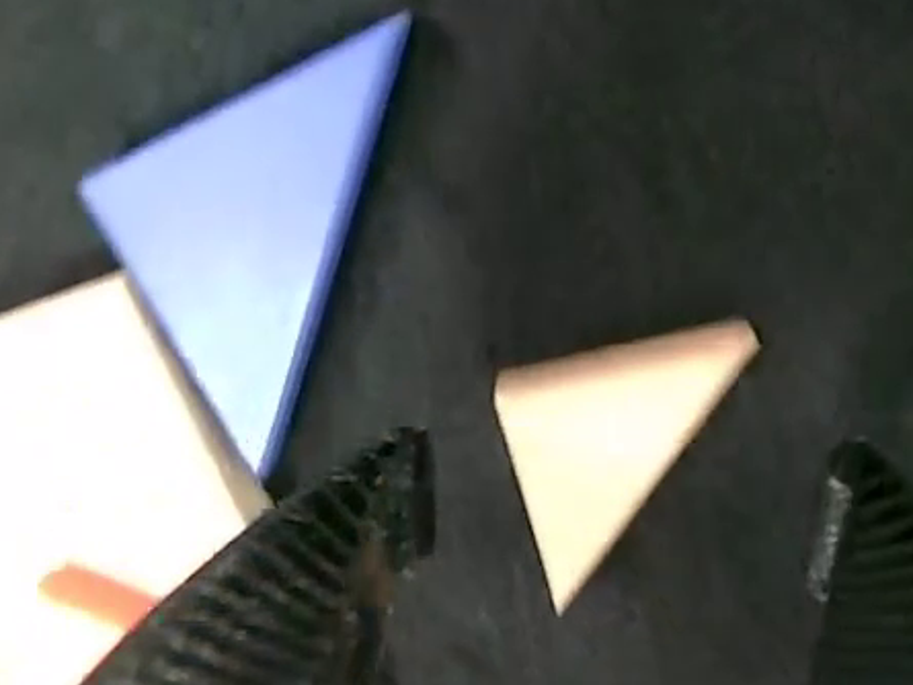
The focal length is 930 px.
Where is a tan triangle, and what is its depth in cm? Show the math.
Location: (602, 421)
Endpoints: (520, 368), (663, 475)
Size in the image = sqrt((663 - 520)**2 + (475 - 368)**2) = 179 px
Physical size ~ 2.4 cm
Distance = focal length * physical size / size in the image = 930 * 2.4 / 179 = 12.5 cm
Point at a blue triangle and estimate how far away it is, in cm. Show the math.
Location: (224, 216)
Endpoints: (96, 172), (341, 247)
Size in the image = sqrt((341 - 96)**2 + (247 - 172)**2) = 256 px
Physical size ~ 3.3 cm
Distance = focal length * physical size / size in the image = 930 * 3.3 / 256 = 12.0 cm
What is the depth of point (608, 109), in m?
0.119
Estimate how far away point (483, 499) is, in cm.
14.2
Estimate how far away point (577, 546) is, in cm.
13.1
